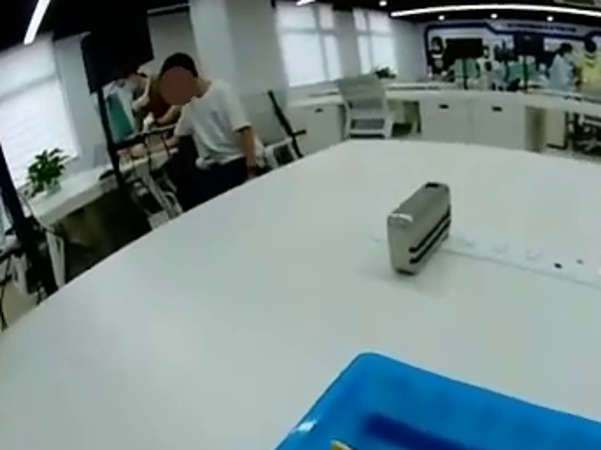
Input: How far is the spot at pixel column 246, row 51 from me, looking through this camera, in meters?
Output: 3.442
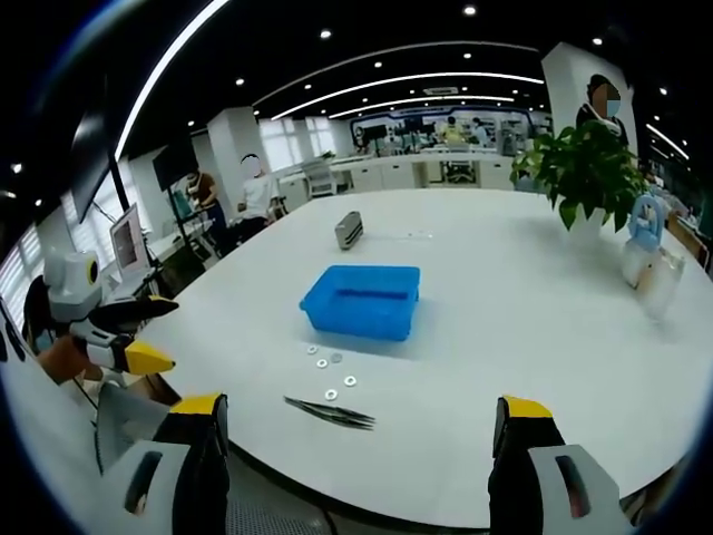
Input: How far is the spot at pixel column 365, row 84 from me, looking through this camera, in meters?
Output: 3.244
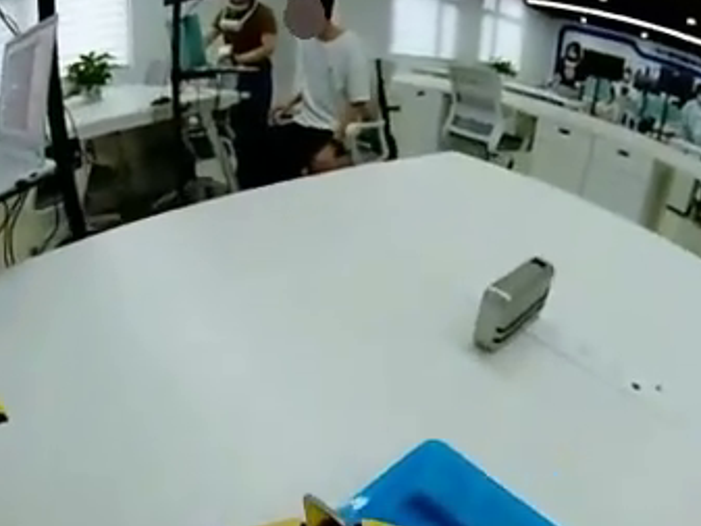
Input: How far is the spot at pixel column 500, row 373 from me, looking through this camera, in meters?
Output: 0.393
